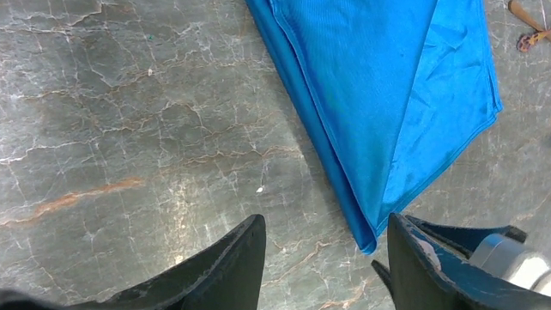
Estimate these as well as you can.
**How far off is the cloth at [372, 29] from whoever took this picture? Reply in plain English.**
Depth: 0.291 m.

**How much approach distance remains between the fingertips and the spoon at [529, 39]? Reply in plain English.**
0.323 m or so.

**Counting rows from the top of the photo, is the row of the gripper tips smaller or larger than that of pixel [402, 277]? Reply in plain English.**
The row number is smaller for the gripper tips.

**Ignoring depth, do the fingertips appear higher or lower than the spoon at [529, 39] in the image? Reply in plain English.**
The fingertips are lower in the image.

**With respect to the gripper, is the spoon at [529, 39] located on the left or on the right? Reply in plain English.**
Right, as far as I can tell.

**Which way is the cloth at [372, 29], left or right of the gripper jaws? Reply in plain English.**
My answer: right.

